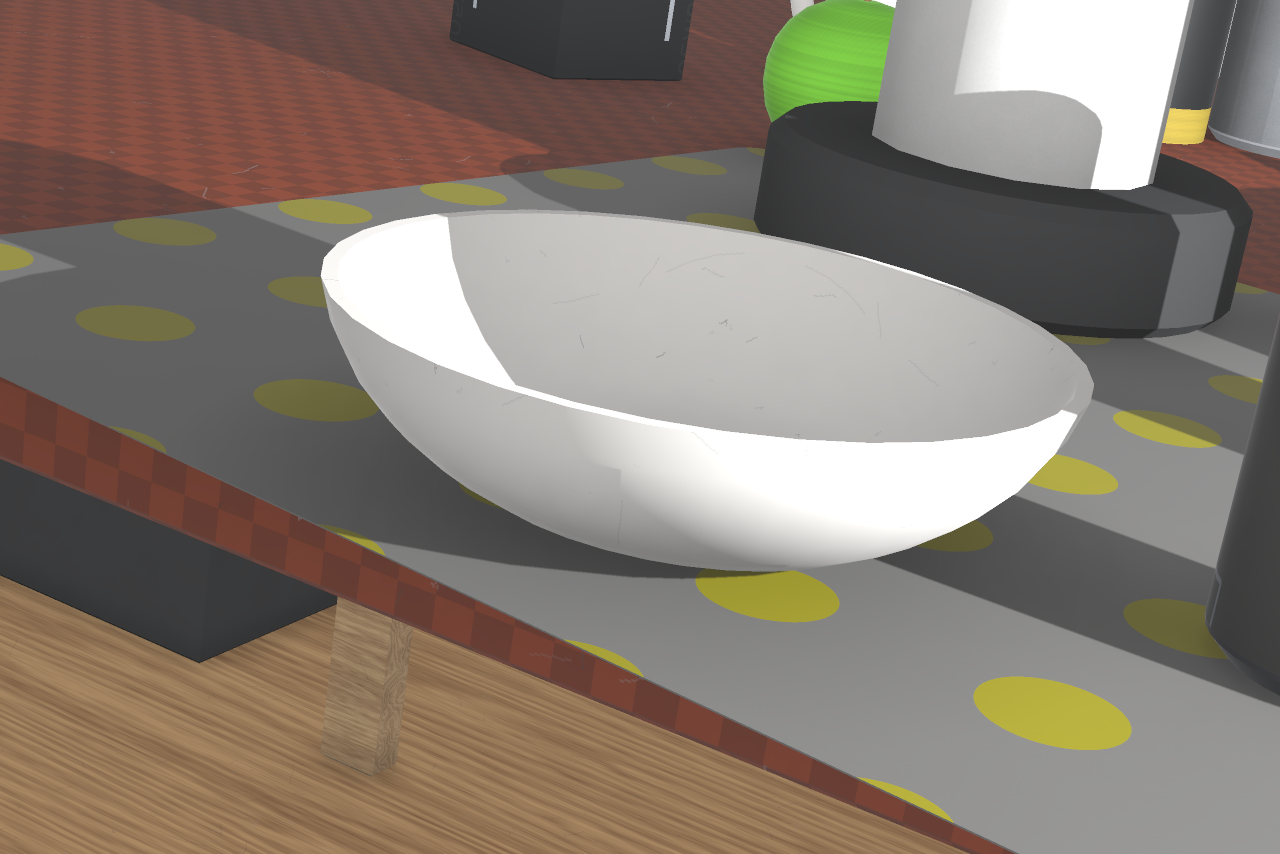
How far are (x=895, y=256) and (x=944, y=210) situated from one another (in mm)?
19

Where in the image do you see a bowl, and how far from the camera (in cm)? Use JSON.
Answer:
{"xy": [698, 365], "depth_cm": 46.0}

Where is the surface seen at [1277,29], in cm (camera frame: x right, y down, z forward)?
(26.8, -16.7, 90.8)

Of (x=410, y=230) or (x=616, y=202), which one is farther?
(x=616, y=202)

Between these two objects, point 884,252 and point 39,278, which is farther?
point 884,252

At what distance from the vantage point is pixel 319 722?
2032 millimetres

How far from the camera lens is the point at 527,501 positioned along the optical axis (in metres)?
0.36

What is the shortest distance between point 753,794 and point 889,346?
161.2 cm

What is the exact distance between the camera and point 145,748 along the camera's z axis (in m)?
1.94

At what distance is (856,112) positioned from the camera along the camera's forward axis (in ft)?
2.17

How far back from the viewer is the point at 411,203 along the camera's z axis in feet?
2.01

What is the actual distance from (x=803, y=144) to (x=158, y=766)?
4.716 ft

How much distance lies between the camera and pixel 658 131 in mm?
773

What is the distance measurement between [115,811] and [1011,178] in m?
1.41

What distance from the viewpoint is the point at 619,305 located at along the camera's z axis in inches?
18.24

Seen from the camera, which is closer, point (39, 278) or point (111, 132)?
point (39, 278)

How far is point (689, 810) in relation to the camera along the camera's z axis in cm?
197.6

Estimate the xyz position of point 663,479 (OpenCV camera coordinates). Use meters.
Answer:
(0.004, 0.008, 0.341)
